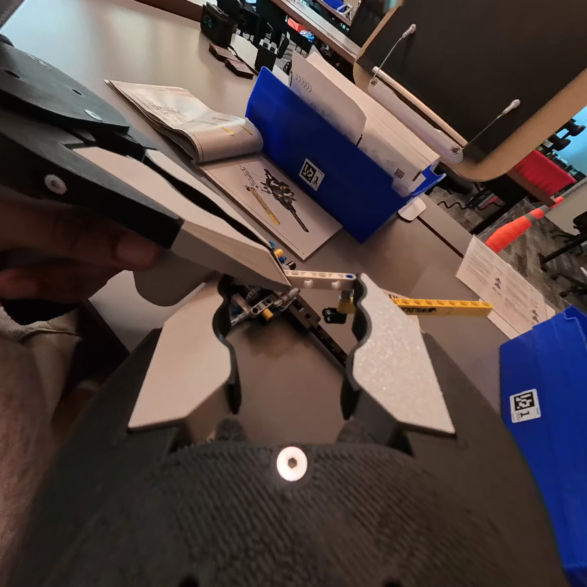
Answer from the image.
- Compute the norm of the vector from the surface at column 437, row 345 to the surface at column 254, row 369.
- About 6 inches.
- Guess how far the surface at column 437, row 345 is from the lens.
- I'd estimate 3 inches.
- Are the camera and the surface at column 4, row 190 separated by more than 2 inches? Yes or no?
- Yes.
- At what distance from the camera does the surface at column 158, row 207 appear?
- It's 4 inches away.
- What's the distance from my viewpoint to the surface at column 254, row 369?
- 8 inches from the camera.
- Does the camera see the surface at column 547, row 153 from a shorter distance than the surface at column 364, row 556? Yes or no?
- No.
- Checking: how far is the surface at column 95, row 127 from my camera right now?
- I'd estimate 4 inches.
